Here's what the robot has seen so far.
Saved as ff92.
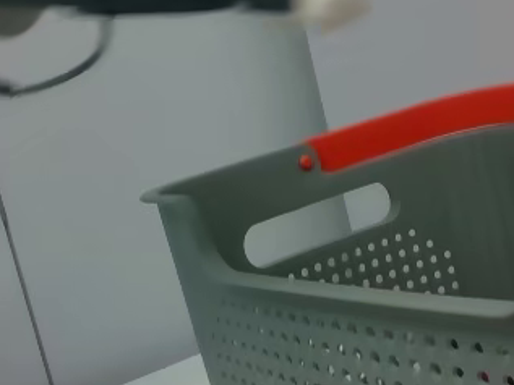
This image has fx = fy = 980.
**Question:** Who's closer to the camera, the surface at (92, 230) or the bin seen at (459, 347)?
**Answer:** bin seen at (459, 347)

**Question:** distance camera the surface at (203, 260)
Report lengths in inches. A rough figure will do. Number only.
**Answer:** 18

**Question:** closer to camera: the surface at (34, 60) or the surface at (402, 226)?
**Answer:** surface at (402, 226)

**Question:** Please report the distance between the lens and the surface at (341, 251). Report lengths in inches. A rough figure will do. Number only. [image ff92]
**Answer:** 24

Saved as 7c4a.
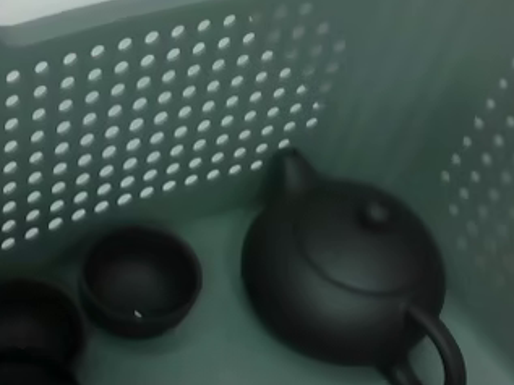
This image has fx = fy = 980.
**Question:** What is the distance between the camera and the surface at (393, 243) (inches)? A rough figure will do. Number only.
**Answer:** 15

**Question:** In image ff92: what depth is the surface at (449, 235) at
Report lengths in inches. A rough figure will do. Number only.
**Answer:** 25

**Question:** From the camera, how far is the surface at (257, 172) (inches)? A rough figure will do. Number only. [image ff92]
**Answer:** 23

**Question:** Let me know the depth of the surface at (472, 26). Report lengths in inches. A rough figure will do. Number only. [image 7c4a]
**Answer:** 15

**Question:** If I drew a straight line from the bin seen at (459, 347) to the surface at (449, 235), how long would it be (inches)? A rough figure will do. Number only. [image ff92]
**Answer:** 12

